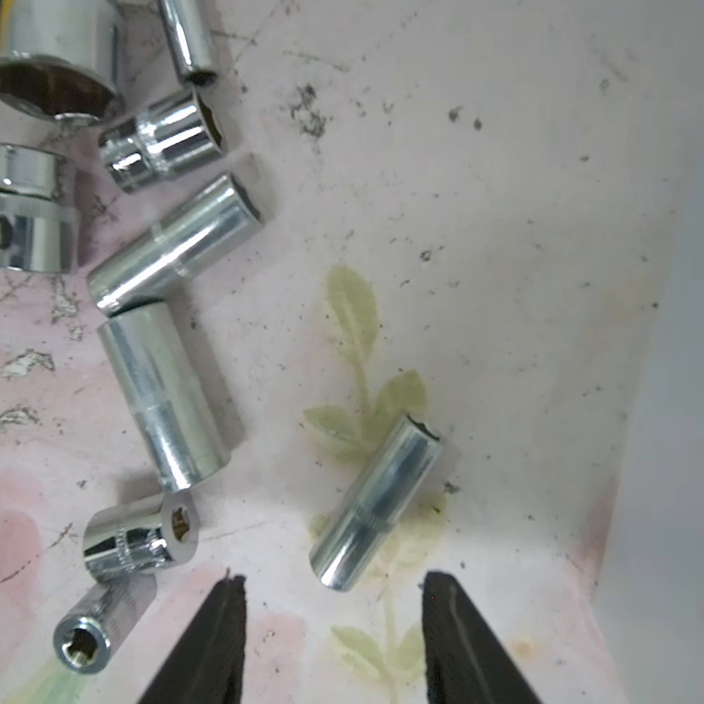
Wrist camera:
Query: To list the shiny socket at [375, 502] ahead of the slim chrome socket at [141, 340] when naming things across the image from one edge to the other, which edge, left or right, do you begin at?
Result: right
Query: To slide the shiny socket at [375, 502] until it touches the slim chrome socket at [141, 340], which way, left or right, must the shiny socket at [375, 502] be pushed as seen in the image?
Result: left
